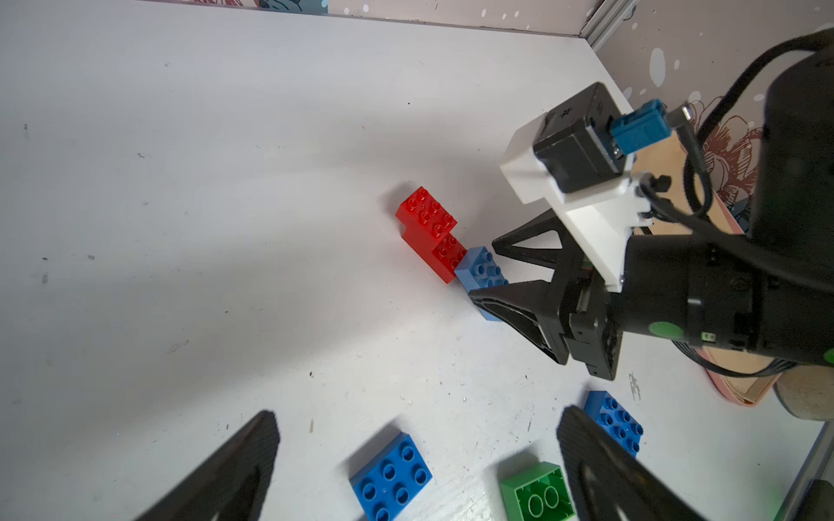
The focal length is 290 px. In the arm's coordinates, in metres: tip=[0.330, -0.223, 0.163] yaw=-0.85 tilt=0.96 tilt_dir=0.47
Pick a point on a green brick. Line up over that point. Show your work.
Green brick: pixel (536, 493)
Going straight down, the gripper lands at: (349, 412)
Gap right in the picture ≈ 0.149 m
Gap up in the picture ≈ -0.056 m
Picture right, in the arm's axes = (cos(yaw), sin(yaw)) = (cos(-0.85), sin(-0.85)) = (0.660, -0.751)
Picture up, in the arm's axes = (-sin(yaw), cos(yaw)) = (0.751, 0.660)
Move = gap right × picture right + gap up × picture up = 0.149 × (0.660, -0.751) + (-0.056) × (0.751, 0.660) = (0.056, -0.149) m
New position = tip + move = (0.330, -0.223) + (0.056, -0.149) = (0.386, -0.372) m
Distance to move = √(0.056² + (-0.149)²) = 0.159 m
Lined up before moving (within 0.02 m)? 0.159 ≥ 0.02, so no
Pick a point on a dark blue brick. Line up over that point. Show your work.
Dark blue brick: pixel (392, 476)
Going straight down, the gripper lands at: (349, 412)
Gap right in the picture ≈ 0.030 m
Gap up in the picture ≈ -0.037 m
Picture right, in the arm's axes = (cos(yaw), sin(yaw)) = (cos(-0.85), sin(-0.85)) = (0.660, -0.751)
Picture up, in the arm's axes = (-sin(yaw), cos(yaw)) = (0.751, 0.660)
Move = gap right × picture right + gap up × picture up = 0.030 × (0.660, -0.751) + (-0.037) × (0.751, 0.660) = (-0.008, -0.047) m
New position = tip + move = (0.330, -0.223) + (-0.008, -0.047) = (0.322, -0.270) m
Distance to move = √((-0.008)² + (-0.047)²) = 0.048 m
Lined up before moving (within 0.02 m)? 0.048 ≥ 0.02, so no
